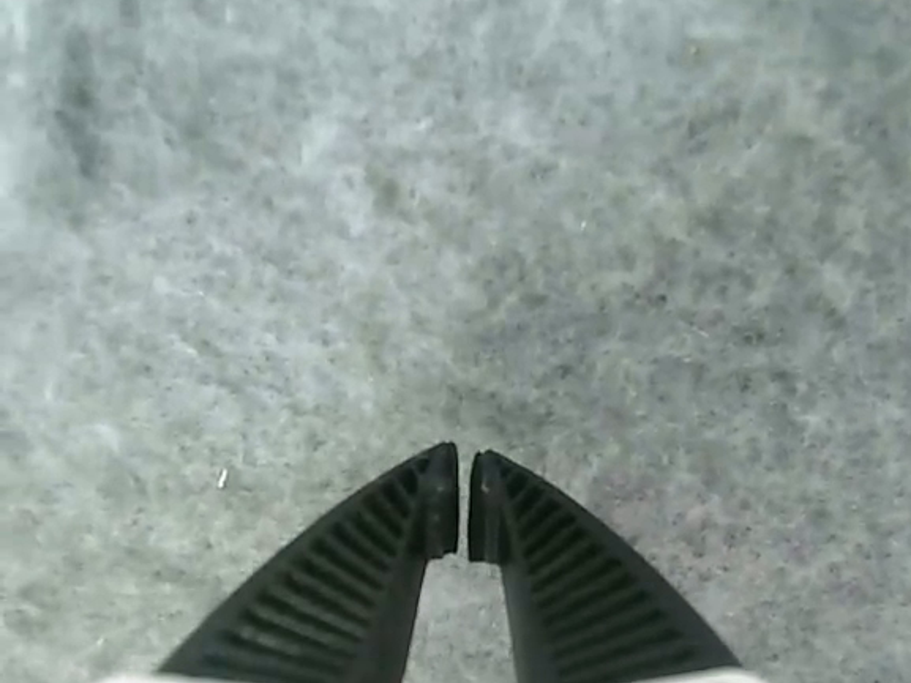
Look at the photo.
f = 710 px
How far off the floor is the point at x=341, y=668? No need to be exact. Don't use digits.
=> Six centimetres.
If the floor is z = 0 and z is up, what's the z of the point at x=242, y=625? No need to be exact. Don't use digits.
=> Five centimetres.
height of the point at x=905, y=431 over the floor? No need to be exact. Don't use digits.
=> Zero centimetres.
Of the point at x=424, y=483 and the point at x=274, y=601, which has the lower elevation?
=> The point at x=424, y=483.
